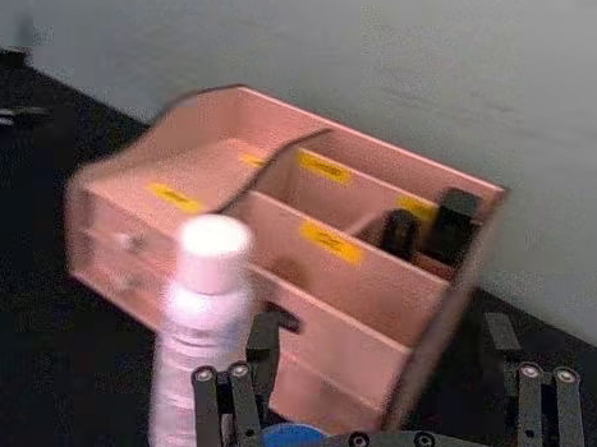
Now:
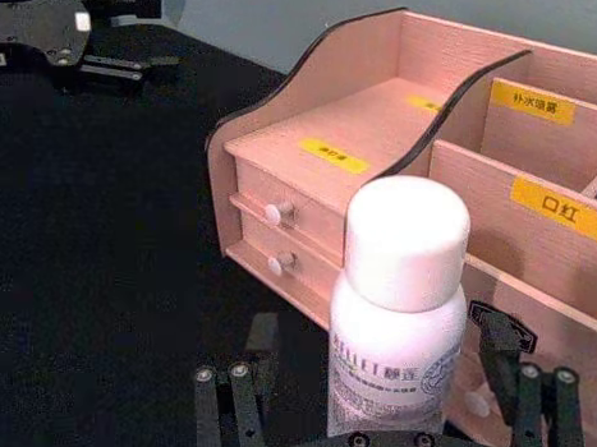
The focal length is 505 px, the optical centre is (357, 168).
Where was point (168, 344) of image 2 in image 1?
[19, 346]
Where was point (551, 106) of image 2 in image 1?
[337, 171]
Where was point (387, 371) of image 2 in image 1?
[199, 332]
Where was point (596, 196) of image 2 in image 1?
[354, 234]
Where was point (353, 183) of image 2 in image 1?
[188, 219]
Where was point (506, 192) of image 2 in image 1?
[298, 230]
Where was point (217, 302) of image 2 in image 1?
[66, 313]
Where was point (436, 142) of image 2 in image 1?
[251, 192]
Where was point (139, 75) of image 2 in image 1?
[5, 120]
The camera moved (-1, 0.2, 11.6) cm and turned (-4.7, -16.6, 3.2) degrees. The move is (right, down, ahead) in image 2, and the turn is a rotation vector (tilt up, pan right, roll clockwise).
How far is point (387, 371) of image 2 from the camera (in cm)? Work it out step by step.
Same point in image 1: (199, 332)
Lens distortion: small
Without the rotation = (199, 332) rotated by (4.7, 16.6, -3.2) degrees = (359, 285)
Shift in y = 285 − 371 = -86 px
Pixels from centre = 285 − 168 = 117 px
Depth = (focal length × move down − pixels from centre × move ahead) ÷ shift = (505 × 0.2 − 117 × 11.6) ÷ (-86) = (101 − 1357.2) ÷ (-86) = -1256.2 ÷ (-86) = 14.6 cm
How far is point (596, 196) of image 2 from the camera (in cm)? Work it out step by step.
Same point in image 1: (354, 234)
Lens distortion: small
Without the rotation = (354, 234) rotated by (4.7, 16.6, -3.2) degrees = (506, 190)
Shift in x = 506 − 596 = -90 px
Pixels from centre = 506 − 357 = 149 px
Depth = (focal length × move right − pixels from centre × move ahead) ÷ shift = (505 × (-1) − 149 × 11.6) ÷ (-90) = (-505 − 1728.4) ÷ (-90) = -2233.4 ÷ (-90) = 24.8 cm
